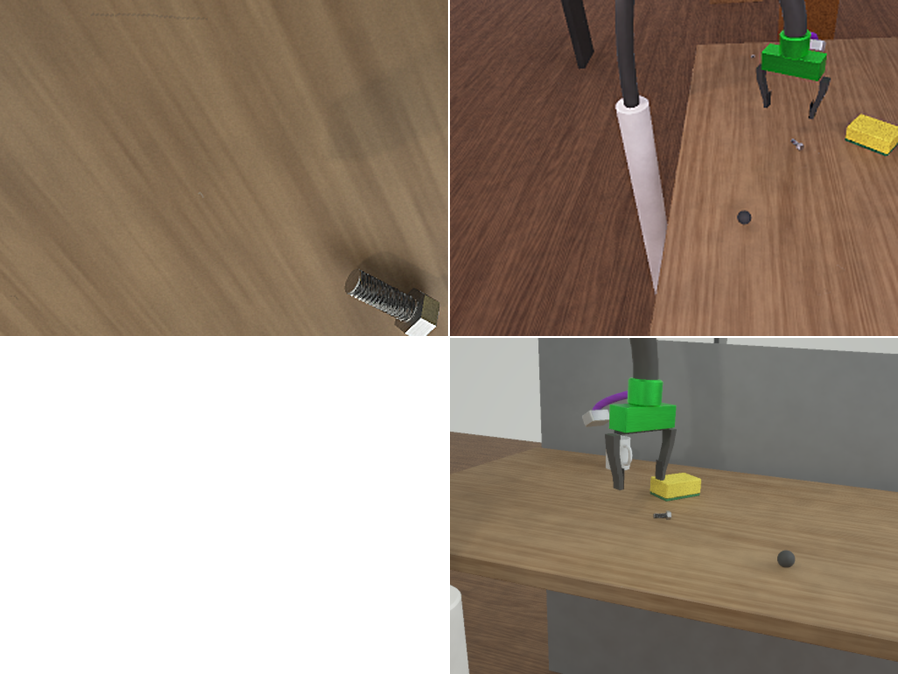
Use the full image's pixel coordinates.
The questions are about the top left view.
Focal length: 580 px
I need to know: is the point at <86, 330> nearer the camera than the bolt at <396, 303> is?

no

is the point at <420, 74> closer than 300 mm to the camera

yes

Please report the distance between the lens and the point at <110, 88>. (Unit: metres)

0.183

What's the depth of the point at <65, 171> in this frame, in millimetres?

201

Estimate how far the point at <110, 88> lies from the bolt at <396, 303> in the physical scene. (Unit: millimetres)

122

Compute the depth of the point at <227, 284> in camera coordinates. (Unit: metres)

0.219

